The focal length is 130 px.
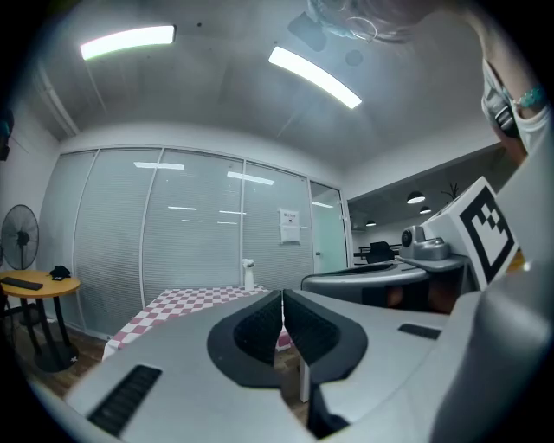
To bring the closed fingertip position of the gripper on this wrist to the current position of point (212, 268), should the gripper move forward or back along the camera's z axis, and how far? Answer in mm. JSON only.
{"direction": "forward", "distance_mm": 1170}

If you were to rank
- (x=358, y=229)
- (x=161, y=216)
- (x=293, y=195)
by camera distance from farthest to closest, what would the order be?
(x=358, y=229) > (x=293, y=195) > (x=161, y=216)

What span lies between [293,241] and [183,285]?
4.727 ft

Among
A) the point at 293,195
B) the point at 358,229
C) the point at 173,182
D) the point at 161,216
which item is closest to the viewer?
the point at 161,216

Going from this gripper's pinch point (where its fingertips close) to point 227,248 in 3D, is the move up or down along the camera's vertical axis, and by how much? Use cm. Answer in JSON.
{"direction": "down", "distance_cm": 24.1}

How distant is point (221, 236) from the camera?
139.5 cm

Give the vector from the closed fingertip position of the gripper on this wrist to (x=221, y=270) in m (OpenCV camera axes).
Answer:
(-0.631, 0.471, 1.206)

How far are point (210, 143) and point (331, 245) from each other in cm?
248.8

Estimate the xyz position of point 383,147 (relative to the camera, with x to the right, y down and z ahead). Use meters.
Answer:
(2.080, -1.483, 1.938)

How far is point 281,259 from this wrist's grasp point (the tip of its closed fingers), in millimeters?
1623

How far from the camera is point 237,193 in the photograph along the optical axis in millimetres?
1583

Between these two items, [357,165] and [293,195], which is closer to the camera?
[293,195]

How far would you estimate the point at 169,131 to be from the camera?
4.121 feet

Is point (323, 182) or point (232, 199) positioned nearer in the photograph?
point (232, 199)

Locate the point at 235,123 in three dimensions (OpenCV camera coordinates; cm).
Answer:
(-68.4, -161.4, 176.0)

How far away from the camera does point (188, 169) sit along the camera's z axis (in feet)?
4.408

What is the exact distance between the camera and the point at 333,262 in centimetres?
215.6

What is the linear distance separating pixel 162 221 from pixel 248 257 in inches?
41.02

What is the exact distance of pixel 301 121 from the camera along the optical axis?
202.5 cm

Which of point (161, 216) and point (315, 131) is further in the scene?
point (315, 131)

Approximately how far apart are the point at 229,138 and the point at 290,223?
1.560 metres

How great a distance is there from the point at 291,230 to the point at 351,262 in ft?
4.847

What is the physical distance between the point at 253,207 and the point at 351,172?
237.2cm

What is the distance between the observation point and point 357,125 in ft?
6.773

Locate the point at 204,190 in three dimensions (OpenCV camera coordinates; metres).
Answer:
(-0.866, -0.377, 1.399)

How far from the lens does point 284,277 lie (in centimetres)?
163.7

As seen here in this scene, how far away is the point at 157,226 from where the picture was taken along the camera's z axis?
1086 millimetres
